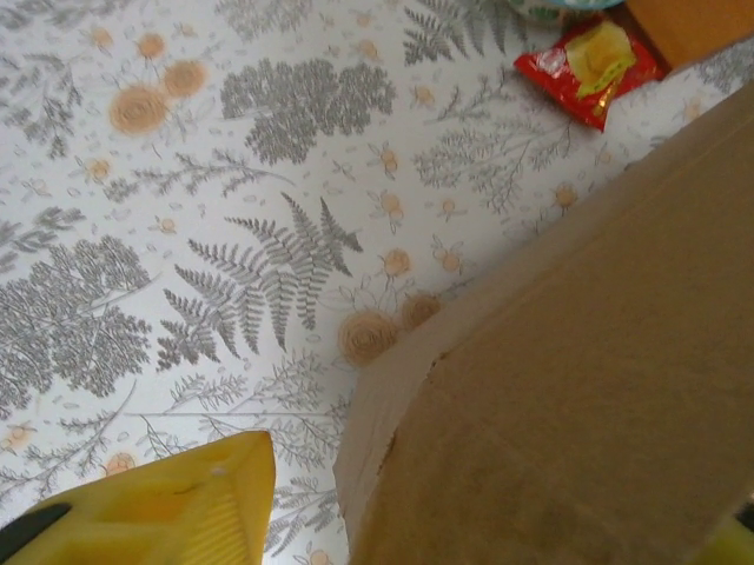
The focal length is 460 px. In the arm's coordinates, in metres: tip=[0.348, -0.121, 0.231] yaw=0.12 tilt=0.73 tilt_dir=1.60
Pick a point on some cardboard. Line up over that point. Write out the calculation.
Cardboard: pixel (687, 30)
Going straight down, the gripper lands at: (364, 423)
Gap right in the image: about 0.262 m
Gap up in the image: about 0.298 m
Image right, in the arm's axes = (cos(yaw), sin(yaw)) = (cos(0.12), sin(0.12)) = (0.993, 0.120)
Image up, in the arm's axes = (-sin(yaw), cos(yaw)) = (-0.120, 0.993)
Move = gap right * image right + gap up * image up = 0.262 * (0.993, 0.120) + 0.298 * (-0.120, 0.993) = (0.224, 0.327) m
New position = tip + move = (0.348, -0.121) + (0.224, 0.327) = (0.572, 0.206) m
Length of the move = sqrt(0.224^2 + 0.327^2) = 0.396 m
Lined up to begin with (within 0.02 m)? 0.396 >= 0.02, so no
